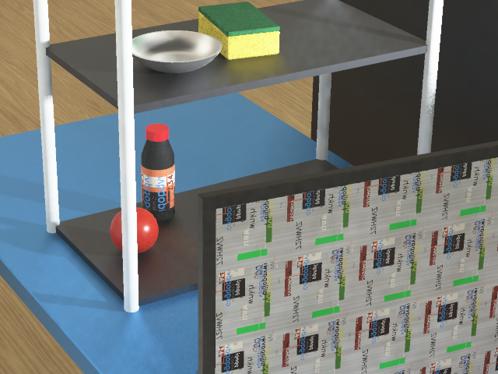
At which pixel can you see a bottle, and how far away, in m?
[158,173], 1.693 m

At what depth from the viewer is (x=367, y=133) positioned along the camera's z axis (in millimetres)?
2175

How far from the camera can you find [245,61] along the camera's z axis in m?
1.56

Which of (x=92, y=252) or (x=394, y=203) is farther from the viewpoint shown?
(x=92, y=252)

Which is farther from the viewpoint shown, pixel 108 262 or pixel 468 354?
pixel 108 262

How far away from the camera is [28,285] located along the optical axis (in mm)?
1583

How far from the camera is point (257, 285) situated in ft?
2.77

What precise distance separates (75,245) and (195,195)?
0.700ft

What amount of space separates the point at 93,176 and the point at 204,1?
361.3cm

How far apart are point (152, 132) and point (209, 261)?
34.20 inches

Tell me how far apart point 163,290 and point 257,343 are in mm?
703

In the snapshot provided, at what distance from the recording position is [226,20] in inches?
62.56

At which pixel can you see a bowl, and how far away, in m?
(175,50), 1.576 m

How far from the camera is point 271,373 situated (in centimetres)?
88.1

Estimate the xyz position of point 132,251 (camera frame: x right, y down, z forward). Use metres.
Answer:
(-0.135, 0.075, 1.495)

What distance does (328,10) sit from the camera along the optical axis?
174.7cm

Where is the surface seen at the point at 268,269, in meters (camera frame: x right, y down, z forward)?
(0.013, 0.054, 0.843)

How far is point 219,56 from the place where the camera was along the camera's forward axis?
1.58 m
